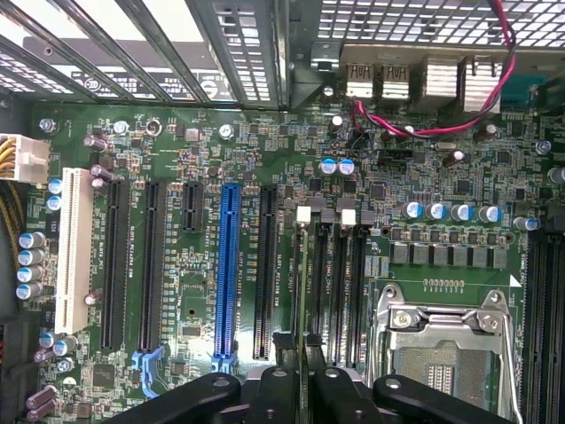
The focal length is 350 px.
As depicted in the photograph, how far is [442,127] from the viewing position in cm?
18.6

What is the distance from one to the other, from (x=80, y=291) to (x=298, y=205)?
124 mm

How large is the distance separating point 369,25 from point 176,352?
7.27 inches

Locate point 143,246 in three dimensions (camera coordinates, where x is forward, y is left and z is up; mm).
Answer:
(190, 76, -19)

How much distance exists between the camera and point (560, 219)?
0.556 feet

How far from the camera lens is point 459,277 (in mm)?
186

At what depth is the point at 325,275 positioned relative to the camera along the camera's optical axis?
0.613ft

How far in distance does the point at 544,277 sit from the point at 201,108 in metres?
0.205

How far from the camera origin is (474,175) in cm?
18.8

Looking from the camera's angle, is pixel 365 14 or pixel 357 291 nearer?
pixel 365 14

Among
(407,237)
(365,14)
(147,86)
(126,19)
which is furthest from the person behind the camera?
(407,237)

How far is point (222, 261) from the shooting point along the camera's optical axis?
18.3 cm

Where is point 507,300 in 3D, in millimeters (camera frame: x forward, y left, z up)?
(186, -121, -47)

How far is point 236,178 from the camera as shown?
19.1cm

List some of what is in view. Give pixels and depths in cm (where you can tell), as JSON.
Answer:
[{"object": "ram", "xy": [302, 310]}, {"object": "empty processor socket", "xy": [446, 344], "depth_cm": 18.3}, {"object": "motherboard", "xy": [291, 151], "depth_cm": 19.0}]

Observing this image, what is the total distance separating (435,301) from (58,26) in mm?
204

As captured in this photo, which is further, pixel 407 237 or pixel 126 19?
pixel 407 237

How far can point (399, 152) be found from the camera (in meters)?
0.184
